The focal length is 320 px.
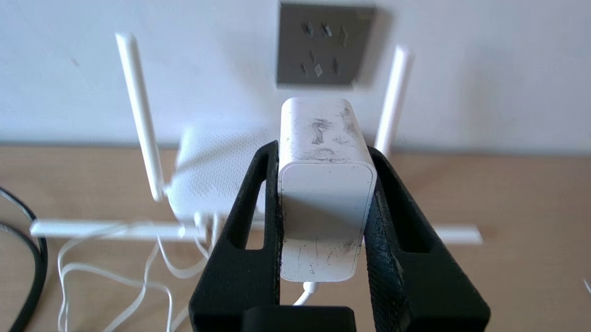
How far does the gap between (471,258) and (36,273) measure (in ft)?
1.391

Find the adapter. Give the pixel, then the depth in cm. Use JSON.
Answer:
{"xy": [326, 198], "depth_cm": 10.0}

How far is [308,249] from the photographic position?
4.51 inches

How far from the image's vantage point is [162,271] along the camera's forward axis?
0.311 meters

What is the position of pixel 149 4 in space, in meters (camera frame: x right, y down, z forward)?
(-0.126, -0.140, 0.277)

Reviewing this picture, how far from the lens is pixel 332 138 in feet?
0.339

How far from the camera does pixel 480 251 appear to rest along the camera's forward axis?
334mm

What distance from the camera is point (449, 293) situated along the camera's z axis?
0.069 metres

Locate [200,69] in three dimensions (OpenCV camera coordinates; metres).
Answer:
(-0.099, -0.100, 0.334)

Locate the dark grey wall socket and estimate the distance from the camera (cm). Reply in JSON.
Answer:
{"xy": [323, 44], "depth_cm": 31.1}

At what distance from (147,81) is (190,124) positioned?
69 millimetres

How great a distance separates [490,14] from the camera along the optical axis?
310mm

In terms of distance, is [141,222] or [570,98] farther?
[570,98]

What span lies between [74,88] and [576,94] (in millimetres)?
579

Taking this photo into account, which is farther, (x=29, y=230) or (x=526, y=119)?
(x=526, y=119)

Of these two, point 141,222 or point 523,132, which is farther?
point 523,132

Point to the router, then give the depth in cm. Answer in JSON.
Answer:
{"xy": [211, 169], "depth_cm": 34.4}

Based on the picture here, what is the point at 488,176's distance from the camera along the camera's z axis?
0.397 metres

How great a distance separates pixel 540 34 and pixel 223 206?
0.366m

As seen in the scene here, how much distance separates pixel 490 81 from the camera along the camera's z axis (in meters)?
0.370
